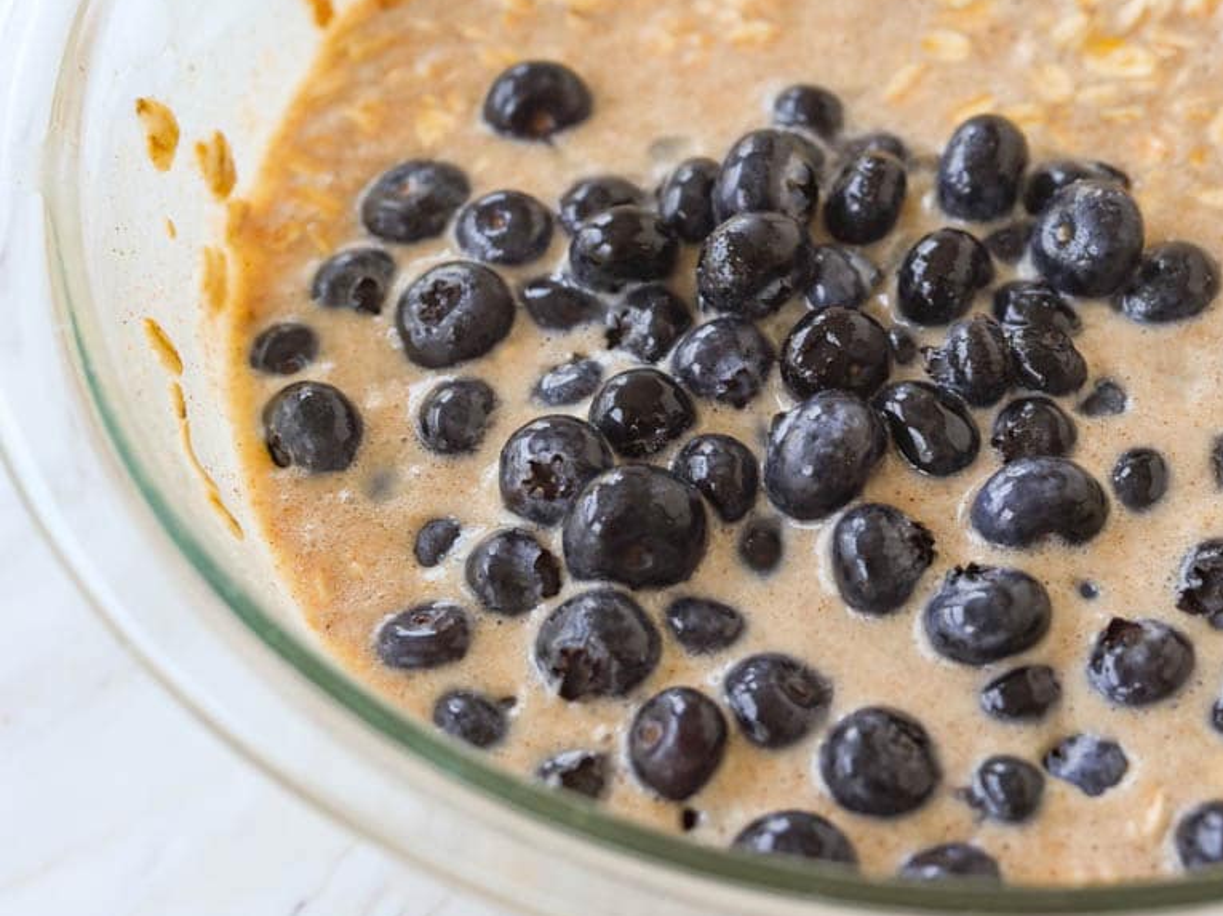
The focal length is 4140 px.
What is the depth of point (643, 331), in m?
0.517
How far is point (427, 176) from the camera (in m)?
0.545
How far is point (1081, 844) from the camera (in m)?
0.471
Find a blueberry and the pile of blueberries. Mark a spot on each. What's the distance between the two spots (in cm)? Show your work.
Blueberry: at (635, 528), depth ≈ 48.5 cm
Pile of blueberries: at (803, 451), depth ≈ 49.2 cm
Gap in the image plane ≈ 2.1 cm
Depth gap = 49.2 - 48.5 = 0.7 cm
Distance = √(gap in the image plane² + depth gap²) = √(2.1² + 0.7²) = 2.2 cm
